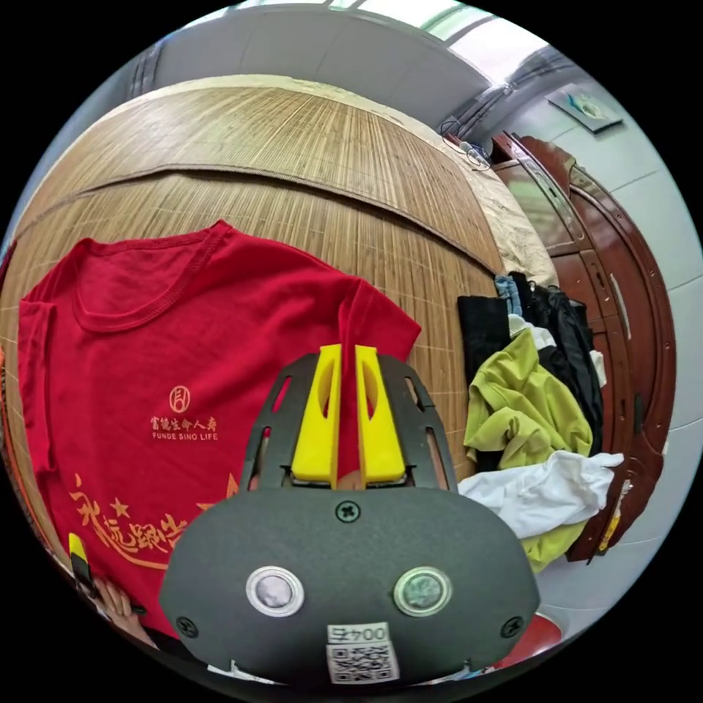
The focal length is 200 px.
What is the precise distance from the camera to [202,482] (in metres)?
0.143

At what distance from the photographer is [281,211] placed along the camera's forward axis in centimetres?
22.3

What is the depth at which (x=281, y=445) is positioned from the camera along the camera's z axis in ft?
0.218

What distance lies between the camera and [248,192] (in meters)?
0.206

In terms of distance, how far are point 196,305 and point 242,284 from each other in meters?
0.053

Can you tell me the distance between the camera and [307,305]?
207 mm

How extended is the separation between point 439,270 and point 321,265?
0.226 metres

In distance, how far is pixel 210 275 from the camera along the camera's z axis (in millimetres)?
169

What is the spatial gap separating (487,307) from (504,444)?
0.776 ft

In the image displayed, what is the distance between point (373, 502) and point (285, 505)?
0.078 feet

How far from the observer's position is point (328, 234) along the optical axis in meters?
0.246

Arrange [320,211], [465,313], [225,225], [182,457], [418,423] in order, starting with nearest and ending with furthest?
[418,423]
[182,457]
[225,225]
[320,211]
[465,313]

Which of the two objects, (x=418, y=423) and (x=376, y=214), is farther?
(x=376, y=214)

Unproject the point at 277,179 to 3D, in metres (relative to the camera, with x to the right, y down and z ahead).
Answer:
(-0.112, -0.265, 0.224)

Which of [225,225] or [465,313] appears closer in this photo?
[225,225]

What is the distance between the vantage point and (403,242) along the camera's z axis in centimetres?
30.2

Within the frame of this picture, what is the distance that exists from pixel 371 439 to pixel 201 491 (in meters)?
0.199

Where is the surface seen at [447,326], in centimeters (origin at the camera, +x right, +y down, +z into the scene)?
(15.5, -4.9, 30.9)

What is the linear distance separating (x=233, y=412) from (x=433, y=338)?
27.6 cm

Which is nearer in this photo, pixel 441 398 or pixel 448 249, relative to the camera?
pixel 441 398

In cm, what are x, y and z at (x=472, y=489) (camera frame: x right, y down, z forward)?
(19.4, 21.5, 25.2)

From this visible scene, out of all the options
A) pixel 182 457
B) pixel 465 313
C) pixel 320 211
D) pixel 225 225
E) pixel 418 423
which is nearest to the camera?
pixel 418 423

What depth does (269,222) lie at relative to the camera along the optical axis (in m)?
0.214
